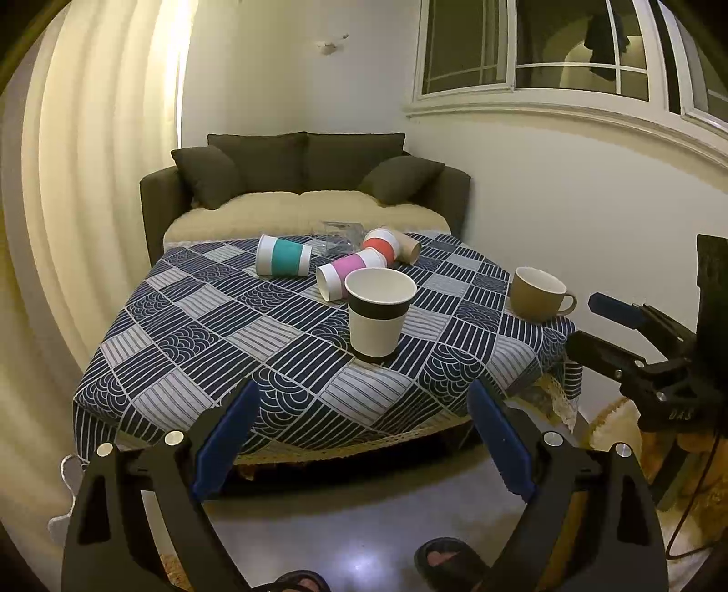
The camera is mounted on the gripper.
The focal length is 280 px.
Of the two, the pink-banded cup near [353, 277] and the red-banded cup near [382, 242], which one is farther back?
The red-banded cup is further.
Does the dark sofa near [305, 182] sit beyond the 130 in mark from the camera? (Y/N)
N.
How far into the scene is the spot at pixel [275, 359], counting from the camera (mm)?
About 308 mm.
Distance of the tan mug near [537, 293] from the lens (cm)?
I'd say 38.5 cm.
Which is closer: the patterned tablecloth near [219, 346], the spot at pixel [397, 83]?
the patterned tablecloth near [219, 346]
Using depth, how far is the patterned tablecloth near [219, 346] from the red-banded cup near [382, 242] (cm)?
Straight line: 33.1 cm.
